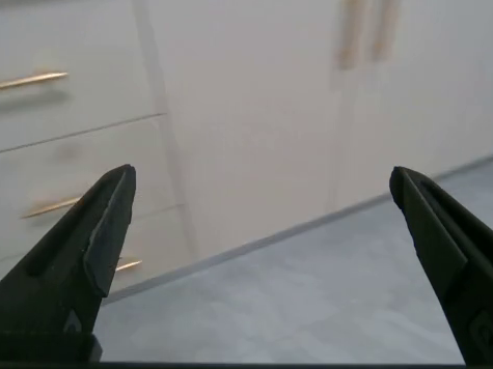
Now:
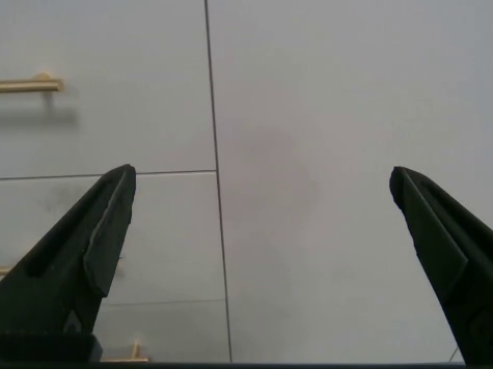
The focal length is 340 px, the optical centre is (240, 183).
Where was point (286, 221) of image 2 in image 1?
[212, 141]
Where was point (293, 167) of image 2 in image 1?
[209, 105]
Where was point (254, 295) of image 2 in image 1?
[200, 199]
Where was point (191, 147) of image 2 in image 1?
[148, 103]
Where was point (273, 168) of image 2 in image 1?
[198, 108]
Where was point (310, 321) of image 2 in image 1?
[238, 211]
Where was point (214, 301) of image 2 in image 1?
[174, 210]
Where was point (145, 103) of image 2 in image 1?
[117, 79]
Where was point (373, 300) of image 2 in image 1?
[273, 186]
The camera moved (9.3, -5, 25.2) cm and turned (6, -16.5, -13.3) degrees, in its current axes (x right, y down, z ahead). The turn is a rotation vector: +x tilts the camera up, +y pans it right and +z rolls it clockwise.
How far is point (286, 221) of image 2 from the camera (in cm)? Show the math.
Same point in image 1: (212, 141)
Lens distortion: small
Without the rotation = (212, 141) rotated by (-6, 16.5, 13.3) degrees = (317, 182)
Disparity in y = 182 - 221 = -39 px
Pixels from centre = 182 - 183 = -1 px
Depth = (focal length × move down - pixels from centre × move ahead) / disparity = (340 × (-5) - (-1) × 25.2) / (-39) = (-1700 - (-25.2)) / (-39) = -1674.8 / (-39) = 42.9 cm
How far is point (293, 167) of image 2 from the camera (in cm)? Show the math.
Same point in image 1: (209, 105)
Lens distortion: small
Without the rotation = (209, 105) rotated by (-6, 16.5, 13.3) degrees = (322, 147)
Disparity in x = 322 - 293 = 29 px
Pixels from centre = 322 - 240 = 82 px
Depth = (focal length × move right - pixels from centre × move ahead) / disparity = (340 × 9.3 - 82 × 25.2) / 29 = (3162 - 2066.4) / 29 = 1095.6 / 29 = 37.8 cm
